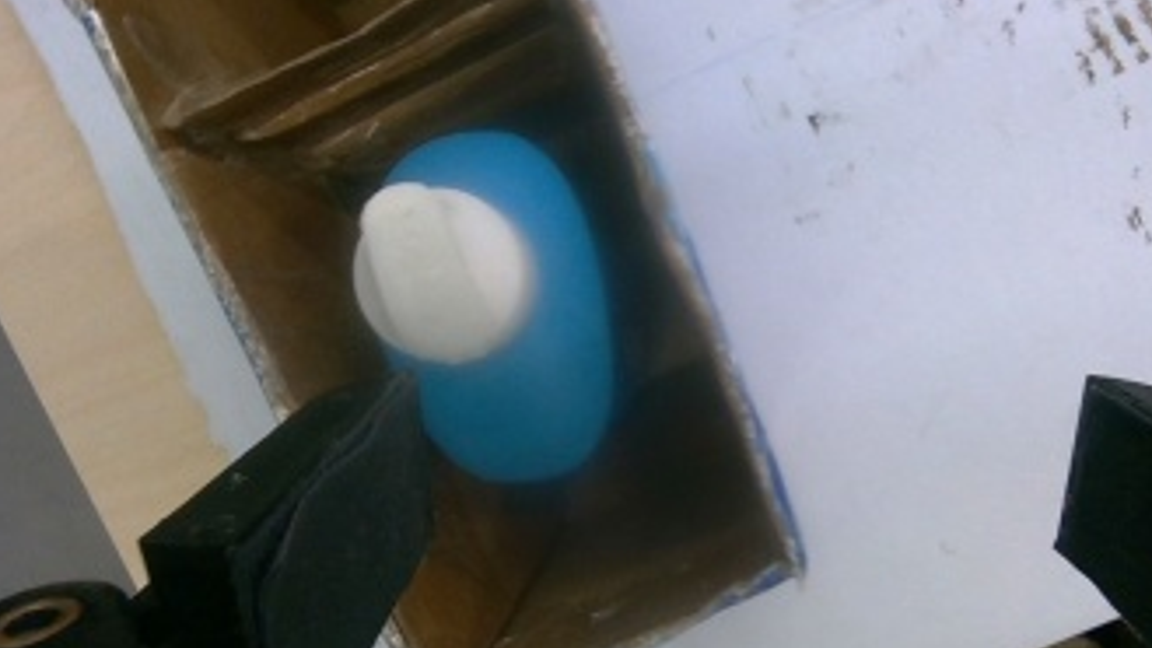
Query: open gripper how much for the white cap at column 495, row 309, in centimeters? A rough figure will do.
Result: 3 centimeters.
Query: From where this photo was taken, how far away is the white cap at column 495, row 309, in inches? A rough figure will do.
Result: 6 inches.
